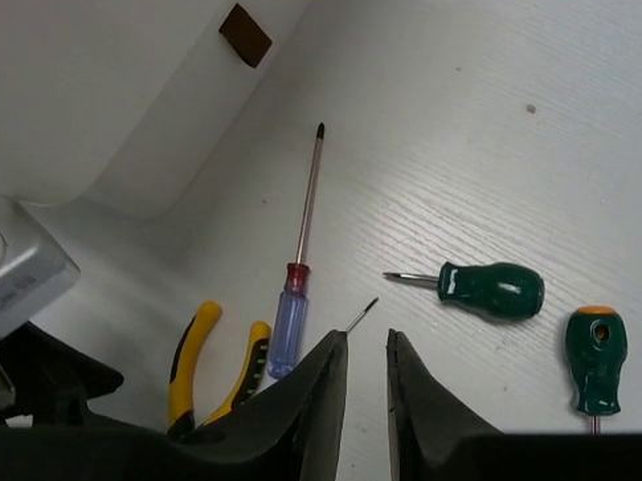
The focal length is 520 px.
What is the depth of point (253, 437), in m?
0.075
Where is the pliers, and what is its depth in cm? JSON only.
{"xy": [180, 394], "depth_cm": 33.0}
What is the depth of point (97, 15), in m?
0.182
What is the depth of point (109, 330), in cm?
35.5
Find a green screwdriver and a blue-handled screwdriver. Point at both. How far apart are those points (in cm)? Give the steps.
Green screwdriver: pixel (595, 337), depth ≈ 28.5 cm
Blue-handled screwdriver: pixel (283, 357), depth ≈ 32.5 cm
Difference across the image ≈ 18.0 cm
Depth difference = 32.5 − 28.5 = 4.0 cm
Straight-line distance = √(difference across the image² + depth difference²) = √(18.0² + 4.0²) = 18.4 cm
